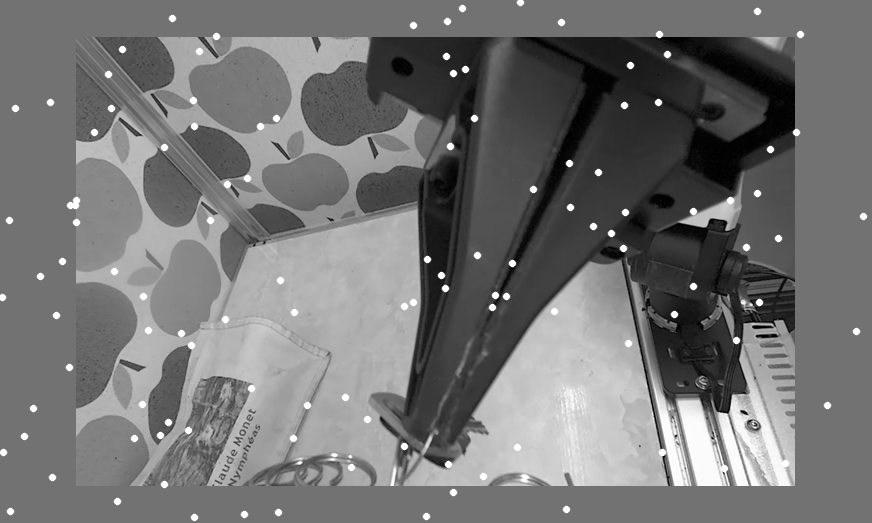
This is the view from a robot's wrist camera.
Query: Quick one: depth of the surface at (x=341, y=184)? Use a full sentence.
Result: The distance from the camera to the surface at (x=341, y=184) comes out to 85.5 cm.
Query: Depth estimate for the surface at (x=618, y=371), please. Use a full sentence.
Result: The camera depth at the surface at (x=618, y=371) is 51.6 cm.
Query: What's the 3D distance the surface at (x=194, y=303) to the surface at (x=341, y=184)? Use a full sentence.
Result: distance from the surface at (x=194, y=303) to the surface at (x=341, y=184) is roughly 36.7 cm
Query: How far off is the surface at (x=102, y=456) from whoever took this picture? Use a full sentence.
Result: Seen from the camera, the surface at (x=102, y=456) lies at a depth of 59.6 cm.
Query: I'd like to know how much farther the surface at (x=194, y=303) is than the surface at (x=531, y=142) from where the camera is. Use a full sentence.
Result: Relative to the surface at (x=531, y=142), the surface at (x=194, y=303) is further back by 71.1 cm.
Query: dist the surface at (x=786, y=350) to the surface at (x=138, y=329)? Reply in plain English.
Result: Straight-line distance, the surface at (x=786, y=350) to the surface at (x=138, y=329): 88.7 cm.
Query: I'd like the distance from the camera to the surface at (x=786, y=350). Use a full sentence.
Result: The camera is separated from the surface at (x=786, y=350) by 48.0 cm.
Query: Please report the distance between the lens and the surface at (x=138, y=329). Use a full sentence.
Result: Seen from the camera, the surface at (x=138, y=329) lies at a depth of 68.4 cm.
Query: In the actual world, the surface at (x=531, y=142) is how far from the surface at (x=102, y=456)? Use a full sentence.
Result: The vector from the surface at (x=531, y=142) to the surface at (x=102, y=456) has a length of 79.5 cm.
